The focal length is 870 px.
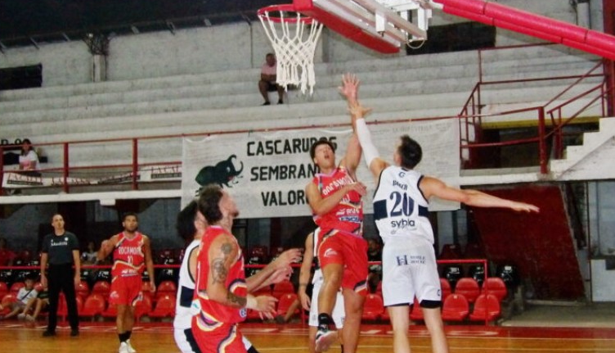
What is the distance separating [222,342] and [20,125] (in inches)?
730

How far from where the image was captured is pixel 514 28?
27.3 feet

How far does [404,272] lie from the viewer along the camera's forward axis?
6.99m

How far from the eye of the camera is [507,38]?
20166 millimetres

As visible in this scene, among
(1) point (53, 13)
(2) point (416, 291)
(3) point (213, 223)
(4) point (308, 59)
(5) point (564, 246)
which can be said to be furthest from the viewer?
(1) point (53, 13)

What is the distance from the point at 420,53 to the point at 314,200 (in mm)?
13790

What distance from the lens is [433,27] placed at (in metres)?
21.1

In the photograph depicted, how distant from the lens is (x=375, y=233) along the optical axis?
67.8ft

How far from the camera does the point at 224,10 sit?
900 inches

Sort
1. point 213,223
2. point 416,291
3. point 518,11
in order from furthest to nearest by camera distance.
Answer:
point 518,11 → point 416,291 → point 213,223

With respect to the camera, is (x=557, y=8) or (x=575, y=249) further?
(x=557, y=8)

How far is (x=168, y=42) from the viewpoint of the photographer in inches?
951

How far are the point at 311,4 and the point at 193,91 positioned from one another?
13280 millimetres

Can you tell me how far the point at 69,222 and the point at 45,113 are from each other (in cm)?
331

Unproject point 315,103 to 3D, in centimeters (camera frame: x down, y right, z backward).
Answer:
(-166, 18, -1977)

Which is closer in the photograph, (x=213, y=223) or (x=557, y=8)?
(x=213, y=223)

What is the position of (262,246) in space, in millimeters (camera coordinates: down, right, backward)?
(1565, -992, -19274)

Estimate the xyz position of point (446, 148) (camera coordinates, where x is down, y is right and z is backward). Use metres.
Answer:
(-0.47, 2.34, -14.48)

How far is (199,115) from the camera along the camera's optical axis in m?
20.9

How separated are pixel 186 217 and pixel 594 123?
12.8m

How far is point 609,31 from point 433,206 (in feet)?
23.1

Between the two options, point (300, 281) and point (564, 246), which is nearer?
point (300, 281)

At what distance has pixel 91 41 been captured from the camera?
24.5m
